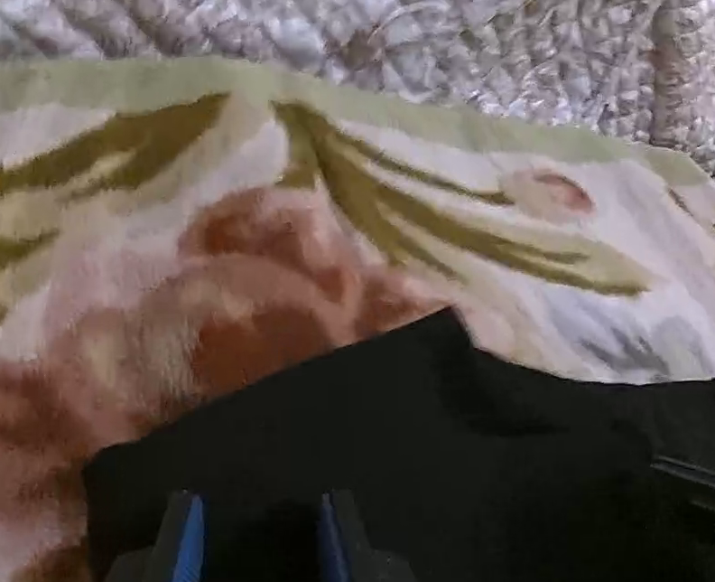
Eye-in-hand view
Is the surface at (153, 253) nearer to the camera than the surface at (317, 80), or the other way round?

surface at (153, 253)

distance from camera to the surface at (593, 473) (centimetres)? Leave out the unit.

16.9

Tell me how far into the scene the surface at (532, 308) sits, measured from the camera. Answer in centimetres. Leave out the unit.

26.3

Estimate the real-world distance between the surface at (153, 253) and the surface at (450, 65). Answer in centimetres. Leave out the unit.

35.5

Straight-line distance, the surface at (532, 308) to the surface at (317, 80) (centimetres)? Leave out the unit.

21.6

Report the depth value at the surface at (450, 65). Answer in centimetres. Leave out the unit.

45.6

The surface at (701, 251): less than 79 centimetres from camera?

Yes

